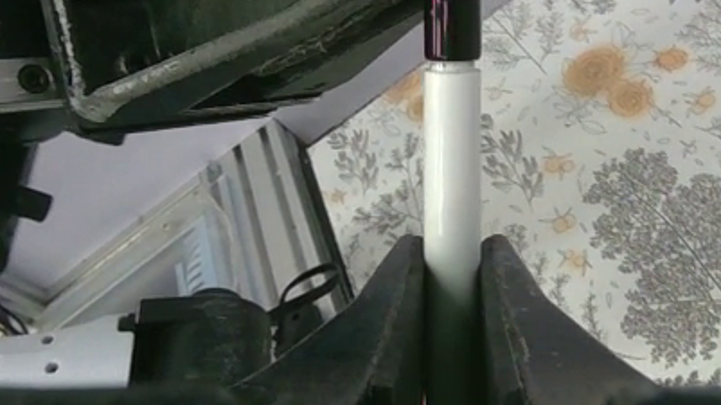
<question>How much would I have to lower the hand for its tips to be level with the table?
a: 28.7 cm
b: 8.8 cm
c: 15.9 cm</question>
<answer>a</answer>
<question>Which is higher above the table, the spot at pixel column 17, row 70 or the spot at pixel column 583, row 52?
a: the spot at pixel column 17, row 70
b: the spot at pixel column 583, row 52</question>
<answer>a</answer>
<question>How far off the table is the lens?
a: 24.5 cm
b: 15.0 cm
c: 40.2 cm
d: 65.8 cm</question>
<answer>c</answer>
